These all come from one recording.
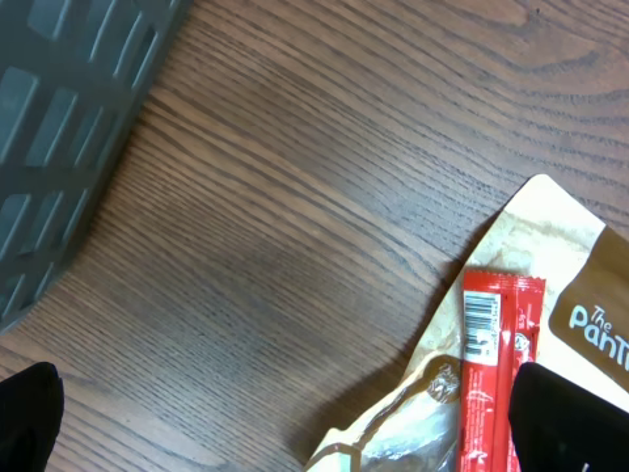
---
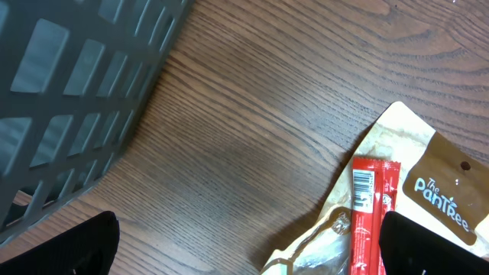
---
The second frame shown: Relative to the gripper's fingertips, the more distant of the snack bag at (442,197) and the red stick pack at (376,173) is the snack bag.
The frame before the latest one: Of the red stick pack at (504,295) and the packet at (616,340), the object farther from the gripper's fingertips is the packet.
